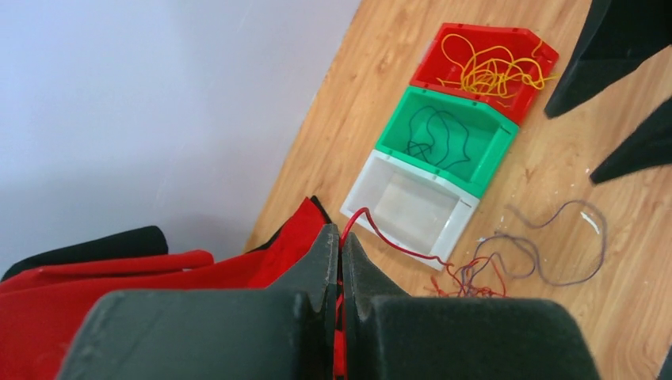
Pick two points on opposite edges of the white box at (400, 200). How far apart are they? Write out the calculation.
Actual size ≈ 18.4 cm
Opposite edges: (357, 177), (460, 233)
Apparent size = √((460 - 357)² + (233 - 177)²) = 117 px
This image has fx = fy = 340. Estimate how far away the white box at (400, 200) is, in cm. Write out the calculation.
Distance = focal length · actual size / apparent size = 340 · 18.4 / 117 = 53.5 cm
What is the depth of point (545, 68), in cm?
49.7
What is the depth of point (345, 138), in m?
0.721
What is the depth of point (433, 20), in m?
0.677
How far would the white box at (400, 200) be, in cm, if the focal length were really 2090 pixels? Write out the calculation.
Distance = focal length · actual size / apparent size = 2090 · 18.4 / 117 = 328.7 cm
